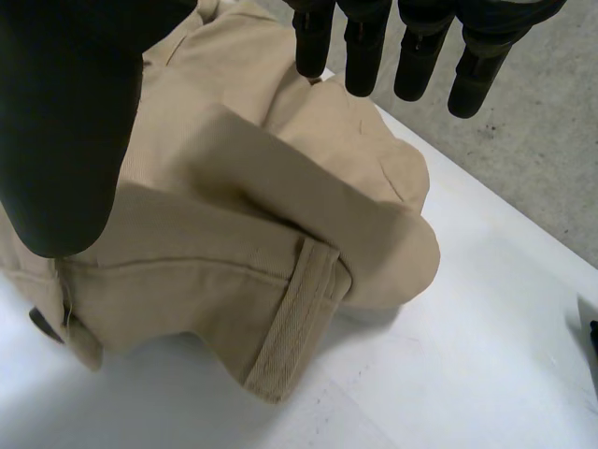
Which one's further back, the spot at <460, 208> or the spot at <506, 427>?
spot at <460, 208>

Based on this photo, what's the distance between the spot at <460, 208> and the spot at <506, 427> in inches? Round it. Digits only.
12

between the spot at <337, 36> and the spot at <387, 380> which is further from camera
spot at <337, 36>

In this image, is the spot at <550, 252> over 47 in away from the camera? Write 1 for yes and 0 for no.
0

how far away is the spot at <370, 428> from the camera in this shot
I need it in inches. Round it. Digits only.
7

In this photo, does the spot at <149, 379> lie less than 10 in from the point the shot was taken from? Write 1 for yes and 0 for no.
1

